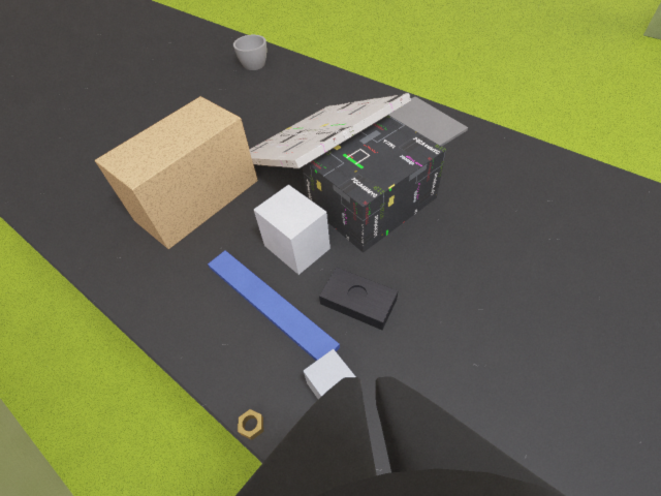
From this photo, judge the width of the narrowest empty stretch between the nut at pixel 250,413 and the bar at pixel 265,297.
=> approximately 0.07 m
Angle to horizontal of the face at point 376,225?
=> approximately 90°
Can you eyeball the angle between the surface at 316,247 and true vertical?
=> approximately 0°
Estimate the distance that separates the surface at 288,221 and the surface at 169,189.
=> approximately 0.13 m
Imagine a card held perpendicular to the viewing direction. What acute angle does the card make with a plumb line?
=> approximately 53°
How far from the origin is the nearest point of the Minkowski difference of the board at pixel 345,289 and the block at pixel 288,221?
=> approximately 0.03 m
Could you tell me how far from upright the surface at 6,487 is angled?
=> approximately 0°
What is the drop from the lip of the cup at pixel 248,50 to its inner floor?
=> approximately 0.03 m
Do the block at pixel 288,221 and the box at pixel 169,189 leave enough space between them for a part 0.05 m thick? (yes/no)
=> yes
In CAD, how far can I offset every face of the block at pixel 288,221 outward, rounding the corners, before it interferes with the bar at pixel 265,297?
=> approximately 0.03 m
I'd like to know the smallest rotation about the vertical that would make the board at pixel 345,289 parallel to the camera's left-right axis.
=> approximately 27°
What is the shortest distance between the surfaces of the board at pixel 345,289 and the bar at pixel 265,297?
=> approximately 0.02 m
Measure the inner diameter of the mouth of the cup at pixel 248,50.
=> approximately 0.05 m
